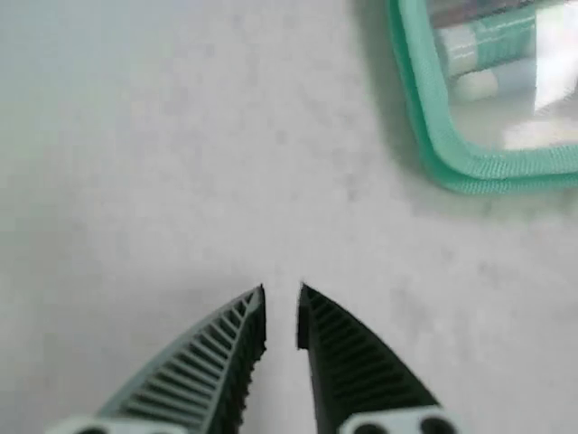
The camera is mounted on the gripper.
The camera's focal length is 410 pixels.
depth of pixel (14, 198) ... 21.6cm
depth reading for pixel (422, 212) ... 20.8cm
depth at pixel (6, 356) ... 19.9cm
